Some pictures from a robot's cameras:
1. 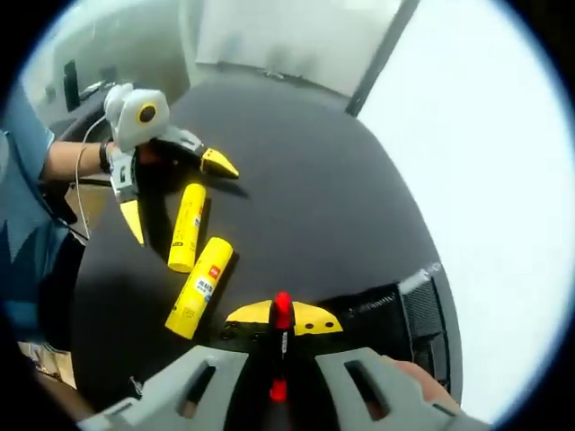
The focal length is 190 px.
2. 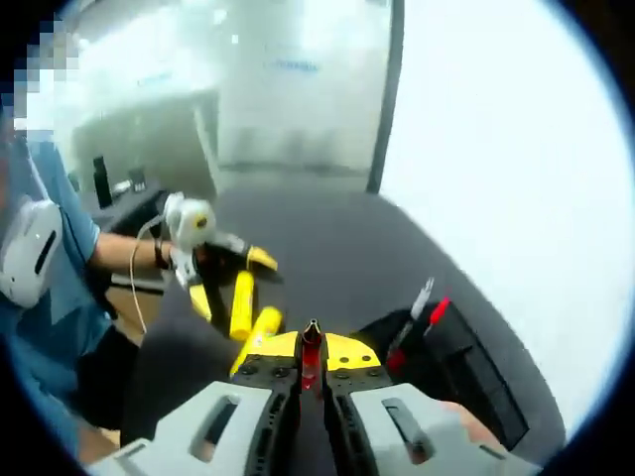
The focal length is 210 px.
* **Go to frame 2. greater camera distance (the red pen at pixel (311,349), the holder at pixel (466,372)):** holder
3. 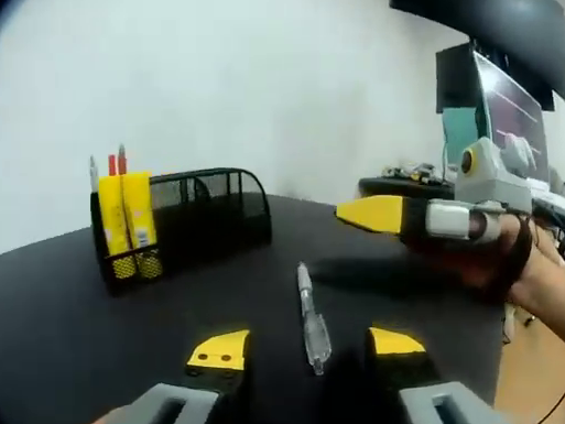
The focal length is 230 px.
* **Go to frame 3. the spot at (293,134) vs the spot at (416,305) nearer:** spot at (416,305)
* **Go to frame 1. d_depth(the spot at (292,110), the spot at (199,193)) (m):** 0.319
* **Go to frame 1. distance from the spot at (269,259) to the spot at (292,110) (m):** 0.501
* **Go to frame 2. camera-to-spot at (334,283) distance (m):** 0.386
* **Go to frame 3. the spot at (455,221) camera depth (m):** 0.124
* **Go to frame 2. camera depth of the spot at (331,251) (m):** 0.479
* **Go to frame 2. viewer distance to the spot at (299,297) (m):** 0.342
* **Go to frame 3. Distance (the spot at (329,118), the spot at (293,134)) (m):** 0.222
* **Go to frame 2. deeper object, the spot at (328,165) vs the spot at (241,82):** spot at (328,165)
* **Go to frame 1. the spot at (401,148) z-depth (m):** 0.523
